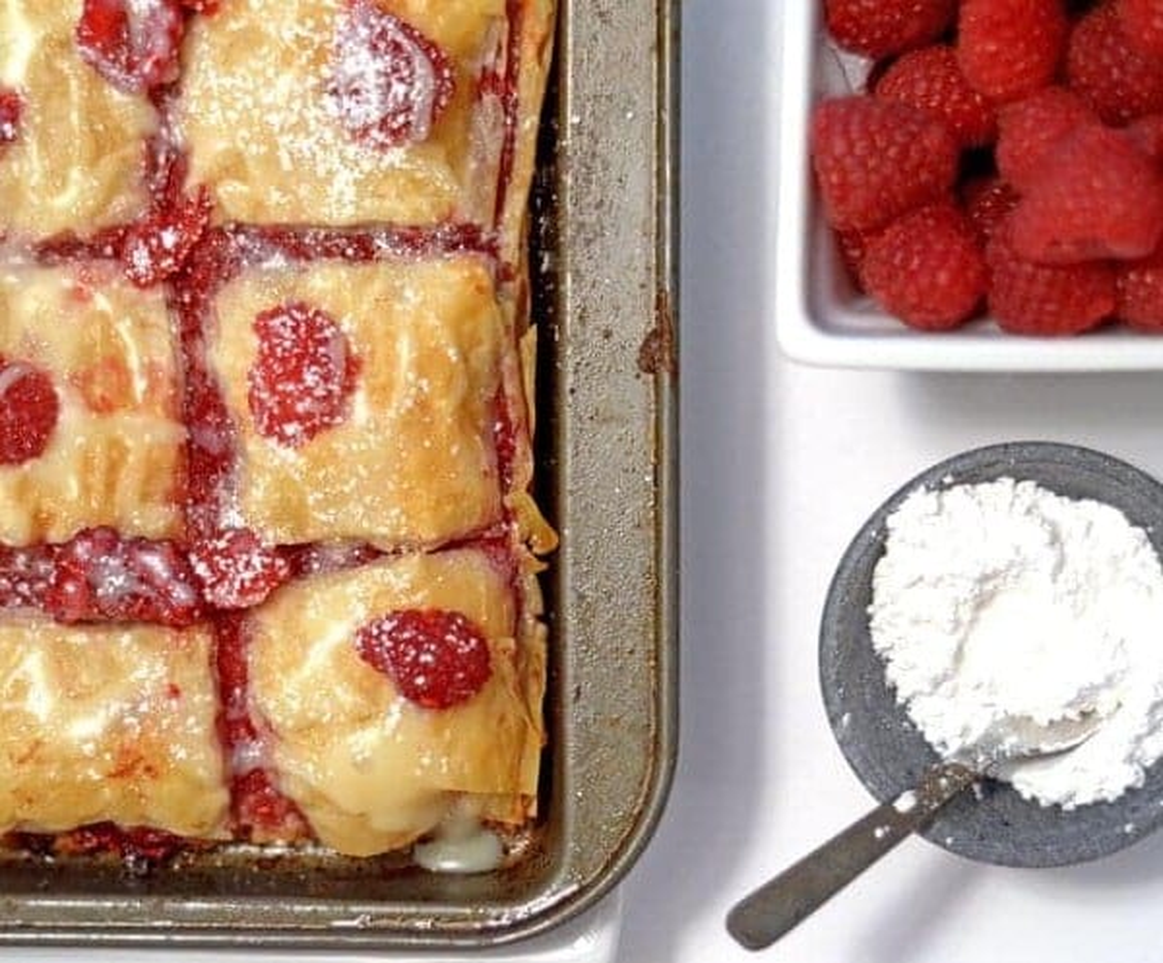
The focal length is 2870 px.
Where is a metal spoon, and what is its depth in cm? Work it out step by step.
Location: (886, 832)
Opposite edges: (731, 932), (1096, 712)
Size in the image = √((1096 - 731)² + (932 - 712)²) = 426 px
True size ≈ 7.7 cm
Distance from the camera = focal length · true size / size in the image = 2870 · 7.7 / 426 = 51.9 cm
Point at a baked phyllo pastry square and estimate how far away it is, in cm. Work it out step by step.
Location: (398, 698)
Opposite edges: (262, 733), (541, 659)
Size in the image = √((541 - 262)² + (733 - 659)²) = 289 px
True size ≈ 5.4 cm
Distance from the camera = focal length · true size / size in the image = 2870 · 5.4 / 289 = 53.6 cm
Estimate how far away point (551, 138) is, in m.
0.54
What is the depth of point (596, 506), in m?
0.53
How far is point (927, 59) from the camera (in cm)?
50.8
